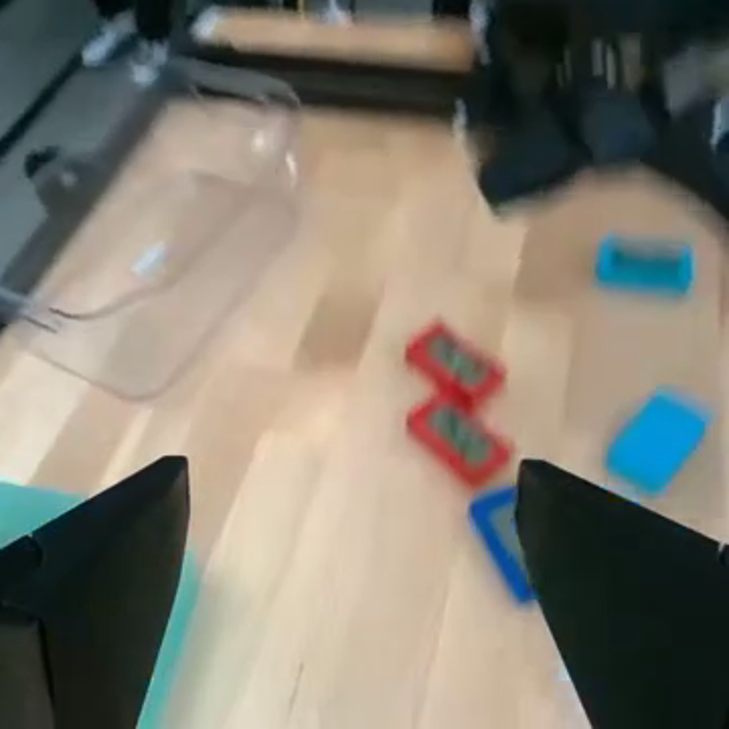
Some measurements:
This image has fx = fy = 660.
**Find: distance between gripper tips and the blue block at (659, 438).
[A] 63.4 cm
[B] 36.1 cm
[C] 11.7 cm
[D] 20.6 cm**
B

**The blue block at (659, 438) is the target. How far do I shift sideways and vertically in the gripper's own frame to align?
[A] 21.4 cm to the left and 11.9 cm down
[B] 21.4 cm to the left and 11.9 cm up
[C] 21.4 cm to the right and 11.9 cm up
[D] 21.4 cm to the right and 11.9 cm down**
D

